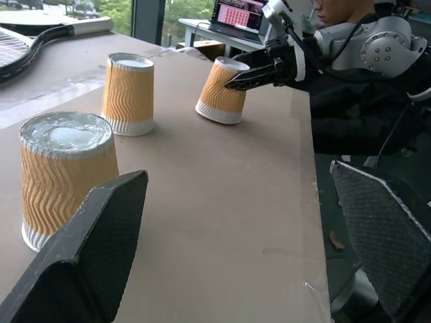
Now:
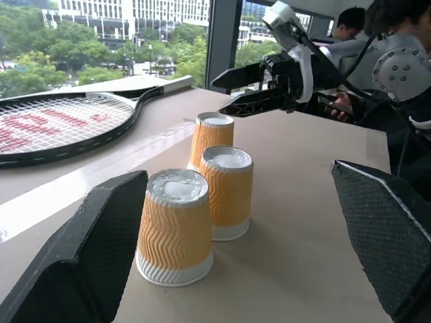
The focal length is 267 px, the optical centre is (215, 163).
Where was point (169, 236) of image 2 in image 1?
[59, 196]
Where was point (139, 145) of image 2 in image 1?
[37, 92]
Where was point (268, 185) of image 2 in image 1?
[193, 140]
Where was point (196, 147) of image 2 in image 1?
[108, 94]
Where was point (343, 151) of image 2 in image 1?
[268, 109]
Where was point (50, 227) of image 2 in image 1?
out of view
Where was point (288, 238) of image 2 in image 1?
[211, 195]
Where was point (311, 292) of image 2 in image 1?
[233, 248]
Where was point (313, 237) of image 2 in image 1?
[237, 192]
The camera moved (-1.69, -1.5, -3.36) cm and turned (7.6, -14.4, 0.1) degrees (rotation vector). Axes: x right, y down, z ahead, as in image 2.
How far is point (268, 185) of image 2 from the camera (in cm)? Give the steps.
Match in image 1: (193, 140)
Lens distortion: small
With the camera's turn undone = (193, 140) rotated by (-7.6, 14.4, -0.1) degrees = (261, 176)
Parallax in y = 176 - 185 = -9 px, too small to triangulate
Estimated depth ≈ 38.2 cm
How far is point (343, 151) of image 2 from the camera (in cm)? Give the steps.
Match in image 1: (268, 109)
Lens distortion: small
With the camera's turn undone = (268, 109) rotated by (-7.6, 14.4, -0.1) degrees = (341, 142)
Parallax in y = 142 - 151 = -9 px, too small to triangulate
Estimated depth ≈ 51.0 cm
